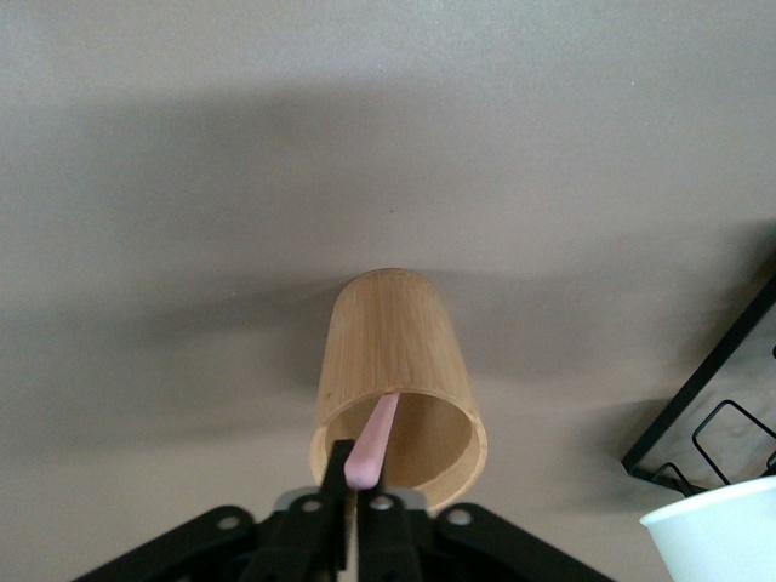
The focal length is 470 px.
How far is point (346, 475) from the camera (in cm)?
13.4
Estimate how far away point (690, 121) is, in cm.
27.3
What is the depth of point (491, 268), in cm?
31.3
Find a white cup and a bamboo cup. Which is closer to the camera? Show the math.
White cup: pixel (715, 536), depth ≈ 26.9 cm
Bamboo cup: pixel (392, 342), depth ≈ 23.1 cm
Compare the depths: 23.1 < 26.9
Closer: bamboo cup
